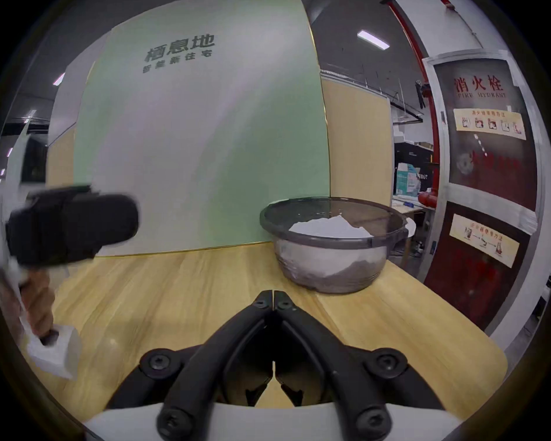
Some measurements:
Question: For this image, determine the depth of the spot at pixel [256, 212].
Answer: 56.0 centimeters.

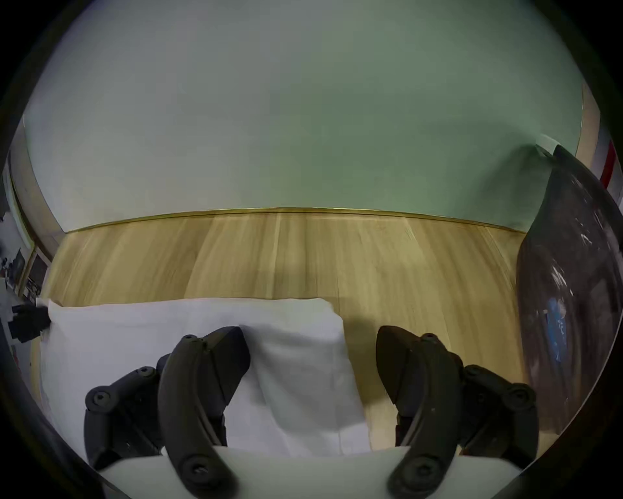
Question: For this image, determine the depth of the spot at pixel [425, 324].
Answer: 12.0 centimeters.

